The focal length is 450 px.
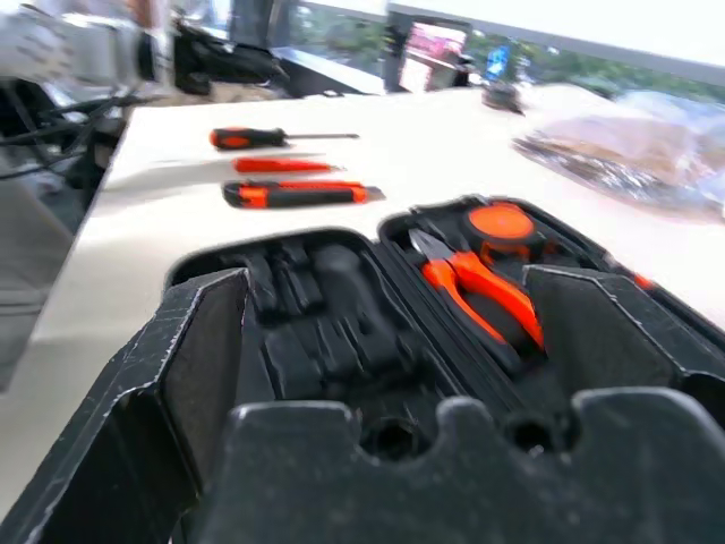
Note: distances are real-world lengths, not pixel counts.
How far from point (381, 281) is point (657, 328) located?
0.225 m

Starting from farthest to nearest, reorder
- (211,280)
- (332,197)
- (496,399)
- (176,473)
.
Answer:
1. (332,197)
2. (496,399)
3. (211,280)
4. (176,473)

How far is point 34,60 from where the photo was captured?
35.8 cm

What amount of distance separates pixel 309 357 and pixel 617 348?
0.185 meters

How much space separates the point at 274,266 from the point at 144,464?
0.835ft

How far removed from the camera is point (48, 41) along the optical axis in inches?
14.01

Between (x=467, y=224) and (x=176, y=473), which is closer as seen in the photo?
(x=176, y=473)

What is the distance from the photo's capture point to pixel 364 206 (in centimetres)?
42.5

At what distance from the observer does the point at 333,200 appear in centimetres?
42.7

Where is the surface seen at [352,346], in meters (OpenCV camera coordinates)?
(-0.003, 0.042, 0.246)

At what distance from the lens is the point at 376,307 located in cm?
27.7

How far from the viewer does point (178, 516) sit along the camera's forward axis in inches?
2.49

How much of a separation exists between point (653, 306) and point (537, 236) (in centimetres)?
26.7

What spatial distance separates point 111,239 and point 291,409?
377 mm

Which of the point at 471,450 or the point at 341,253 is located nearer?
the point at 471,450

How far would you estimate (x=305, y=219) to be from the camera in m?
0.405

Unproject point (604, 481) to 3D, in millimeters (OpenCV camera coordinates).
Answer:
(23, 20, 42)

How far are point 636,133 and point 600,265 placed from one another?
30.1cm

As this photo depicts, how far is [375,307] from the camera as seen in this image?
0.908 ft

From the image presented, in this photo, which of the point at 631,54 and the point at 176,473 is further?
the point at 631,54

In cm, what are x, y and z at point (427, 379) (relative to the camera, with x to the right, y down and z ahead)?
(3.6, 5.7, 23.0)

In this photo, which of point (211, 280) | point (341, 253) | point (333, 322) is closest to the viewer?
point (211, 280)

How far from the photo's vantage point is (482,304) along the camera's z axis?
0.885 ft
